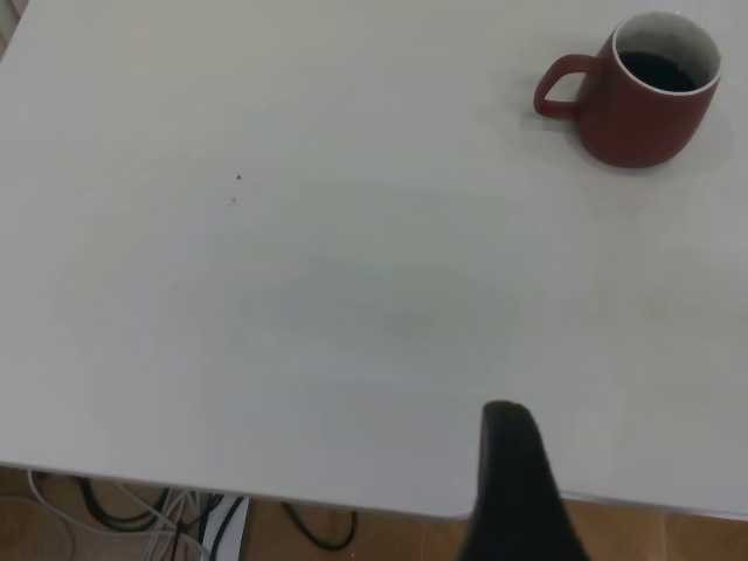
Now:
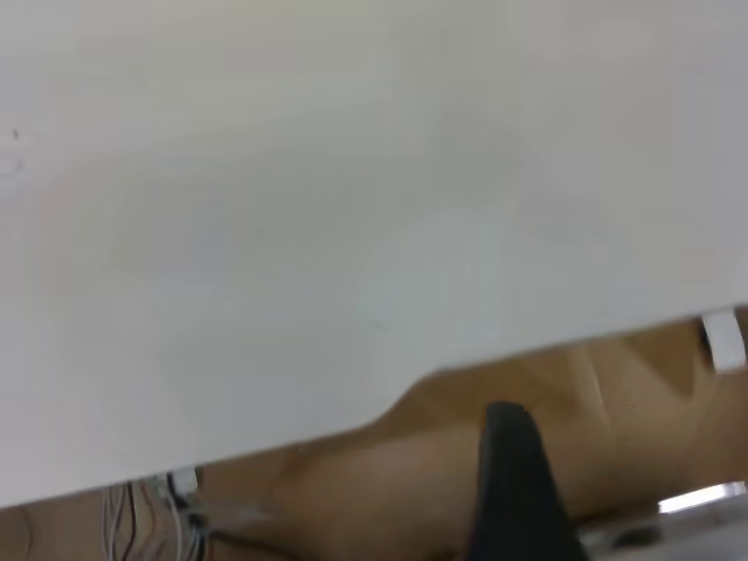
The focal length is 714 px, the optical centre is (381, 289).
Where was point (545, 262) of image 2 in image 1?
[667, 425]
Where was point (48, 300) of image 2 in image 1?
[215, 314]
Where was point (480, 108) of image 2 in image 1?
[639, 268]
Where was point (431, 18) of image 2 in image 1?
[613, 182]
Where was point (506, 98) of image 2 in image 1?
[665, 267]
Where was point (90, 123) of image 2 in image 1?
[299, 186]
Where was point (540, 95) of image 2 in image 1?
[699, 274]
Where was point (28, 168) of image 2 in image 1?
[238, 206]
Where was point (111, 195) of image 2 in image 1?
[296, 246]
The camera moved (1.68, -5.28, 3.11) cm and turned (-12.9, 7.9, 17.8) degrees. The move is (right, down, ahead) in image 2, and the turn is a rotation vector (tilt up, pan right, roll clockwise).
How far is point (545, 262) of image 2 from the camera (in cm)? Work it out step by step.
Match in image 1: (667, 425)
Lens distortion: small
With the camera's turn undone = (667, 425) rotated by (12.9, -7.9, -17.8) degrees = (560, 188)
Shift in y = 188 − 262 = -74 px
Pixels from centre = 188 − 289 = -101 px
Depth = (focal length × move down − pixels from centre × move ahead) / shift = (714 × (-5.28) − (-101) × 3.11) / (-74) = (-3769.92 − (-314.11)) / (-74) = -3455.81 / (-74) = 46.7 cm
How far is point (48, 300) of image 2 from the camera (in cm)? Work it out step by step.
Match in image 1: (215, 314)
Lens distortion: small
With the camera's turn undone = (215, 314) rotated by (12.9, -7.9, -17.8) degrees = (97, 220)
Shift in y = 220 − 300 = -80 px
Pixels from centre = 220 − 289 = -69 px
Depth = (focal length × move down − pixels from centre × move ahead) / shift = (714 × (-5.28) − (-69) × 3.11) / (-80) = (-3769.92 − (-214.59)) / (-80) = -3555.33 / (-80) = 44.4 cm
